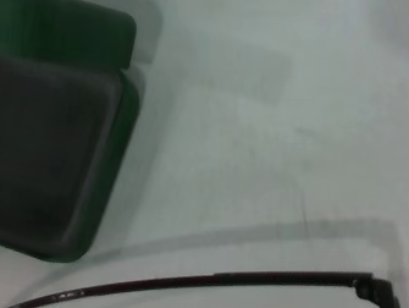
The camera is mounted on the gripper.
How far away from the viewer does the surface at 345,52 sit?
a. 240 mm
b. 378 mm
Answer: a.
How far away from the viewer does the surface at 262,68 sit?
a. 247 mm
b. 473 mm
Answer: a.
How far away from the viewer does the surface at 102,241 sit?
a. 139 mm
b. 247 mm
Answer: b.
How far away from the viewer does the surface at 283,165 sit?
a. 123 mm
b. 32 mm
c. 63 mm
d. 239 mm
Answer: d.
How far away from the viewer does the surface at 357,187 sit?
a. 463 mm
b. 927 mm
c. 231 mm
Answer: c.
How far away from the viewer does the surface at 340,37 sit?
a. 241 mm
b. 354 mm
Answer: a.
